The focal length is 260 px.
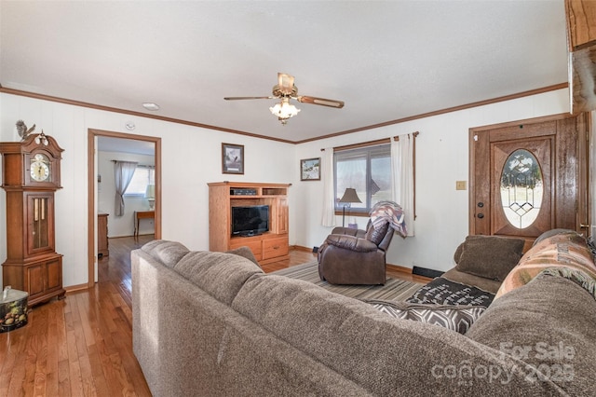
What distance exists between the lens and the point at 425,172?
3908mm

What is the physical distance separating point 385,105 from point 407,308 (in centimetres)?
318

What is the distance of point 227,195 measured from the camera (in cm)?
423

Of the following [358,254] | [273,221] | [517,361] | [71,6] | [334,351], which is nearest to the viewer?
[517,361]

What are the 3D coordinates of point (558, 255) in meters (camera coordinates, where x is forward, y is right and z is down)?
(1.28, 1.26, 0.28)

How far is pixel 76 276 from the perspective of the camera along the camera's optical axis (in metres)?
3.38

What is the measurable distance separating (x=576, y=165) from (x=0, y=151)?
607 centimetres

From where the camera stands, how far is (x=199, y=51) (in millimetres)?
2178

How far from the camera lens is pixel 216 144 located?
4.64m

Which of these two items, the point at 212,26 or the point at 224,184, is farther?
the point at 224,184

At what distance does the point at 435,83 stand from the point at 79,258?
4768 millimetres

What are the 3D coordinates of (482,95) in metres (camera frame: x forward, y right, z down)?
(3.16, 2.21, -1.23)

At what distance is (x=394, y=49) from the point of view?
2.17 m

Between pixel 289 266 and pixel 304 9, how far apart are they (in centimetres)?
360

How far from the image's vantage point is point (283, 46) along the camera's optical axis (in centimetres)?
210

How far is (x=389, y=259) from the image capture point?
431cm

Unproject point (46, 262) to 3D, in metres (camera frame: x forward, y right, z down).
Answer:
(2.90, -2.77, 0.70)

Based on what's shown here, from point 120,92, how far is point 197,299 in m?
3.06

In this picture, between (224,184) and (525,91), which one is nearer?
(525,91)

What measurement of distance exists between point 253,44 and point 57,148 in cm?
272

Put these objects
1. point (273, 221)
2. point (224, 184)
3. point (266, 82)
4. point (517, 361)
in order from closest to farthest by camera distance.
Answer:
point (517, 361) → point (266, 82) → point (224, 184) → point (273, 221)

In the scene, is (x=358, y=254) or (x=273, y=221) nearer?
(x=358, y=254)

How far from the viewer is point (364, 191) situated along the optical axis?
466 cm
